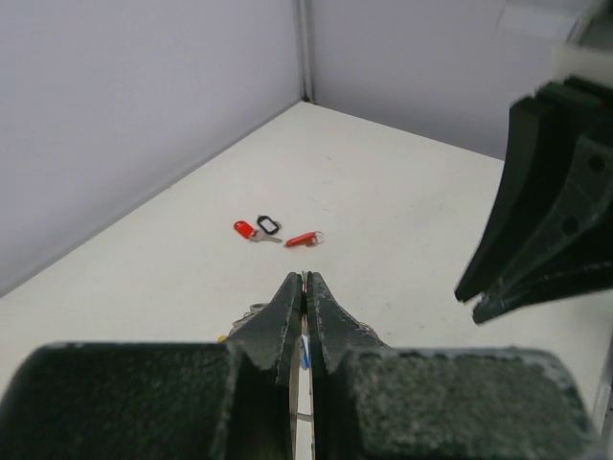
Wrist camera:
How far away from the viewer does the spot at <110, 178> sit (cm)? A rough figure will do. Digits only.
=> 64
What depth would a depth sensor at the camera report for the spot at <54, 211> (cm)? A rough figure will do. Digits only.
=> 58
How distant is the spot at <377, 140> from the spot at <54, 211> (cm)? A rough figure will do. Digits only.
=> 59
